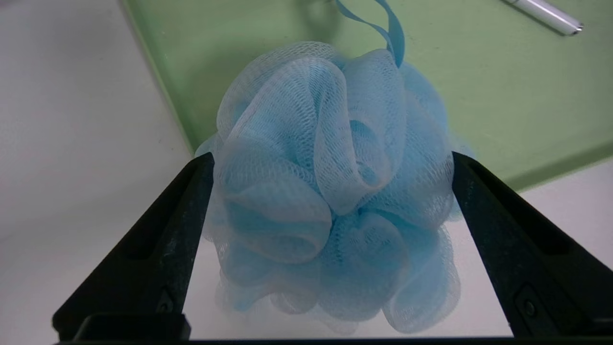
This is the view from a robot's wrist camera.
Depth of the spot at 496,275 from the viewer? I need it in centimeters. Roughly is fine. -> I'd say 9cm.
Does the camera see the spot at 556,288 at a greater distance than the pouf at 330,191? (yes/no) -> no
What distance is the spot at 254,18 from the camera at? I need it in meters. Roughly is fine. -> It's roughly 0.19m from the lens.
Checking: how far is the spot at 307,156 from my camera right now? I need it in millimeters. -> 107mm or so.
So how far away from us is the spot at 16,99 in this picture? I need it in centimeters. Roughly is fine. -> 20cm or so.
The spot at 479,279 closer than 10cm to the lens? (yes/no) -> no
